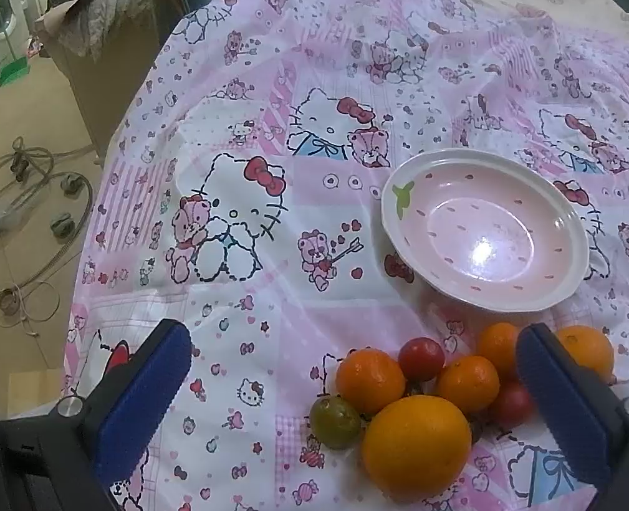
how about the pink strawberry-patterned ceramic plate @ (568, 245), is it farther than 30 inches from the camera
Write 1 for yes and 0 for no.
0
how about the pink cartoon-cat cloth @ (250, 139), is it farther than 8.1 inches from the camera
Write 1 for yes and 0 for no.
1
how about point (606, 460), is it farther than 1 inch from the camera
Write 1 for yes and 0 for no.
1
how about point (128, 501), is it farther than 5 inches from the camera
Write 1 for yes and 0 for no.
1
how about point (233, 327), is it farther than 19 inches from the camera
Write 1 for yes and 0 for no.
0
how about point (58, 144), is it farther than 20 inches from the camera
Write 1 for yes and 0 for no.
1
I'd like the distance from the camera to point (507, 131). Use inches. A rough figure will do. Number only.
17
